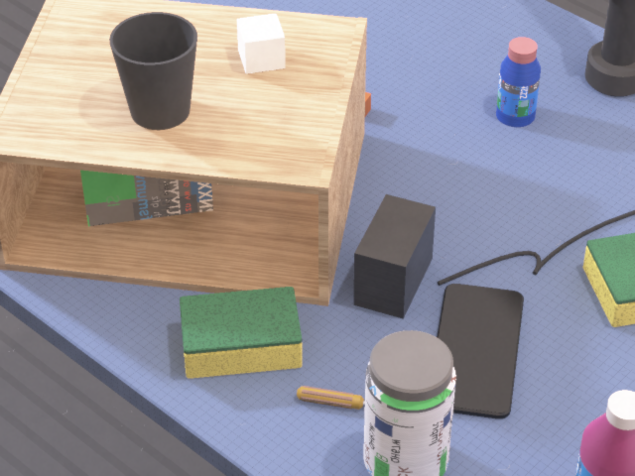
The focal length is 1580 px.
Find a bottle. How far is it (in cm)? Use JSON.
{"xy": [519, 83], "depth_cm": 169.1}
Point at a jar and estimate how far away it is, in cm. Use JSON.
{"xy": [409, 406], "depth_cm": 129.5}
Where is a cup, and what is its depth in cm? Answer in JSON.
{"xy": [156, 83], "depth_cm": 144.1}
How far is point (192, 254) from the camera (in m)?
1.58
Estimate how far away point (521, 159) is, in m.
1.70
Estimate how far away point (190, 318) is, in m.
1.47
